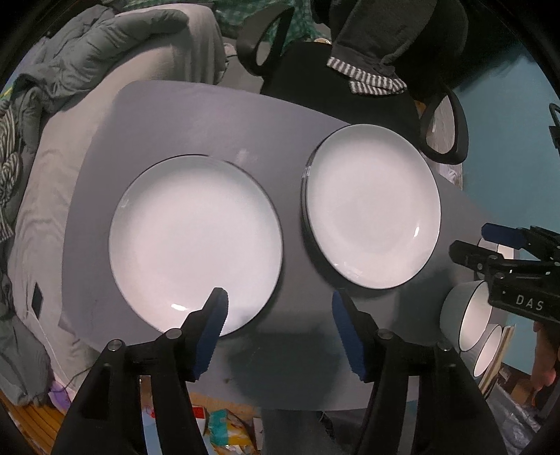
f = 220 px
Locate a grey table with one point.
(182, 112)
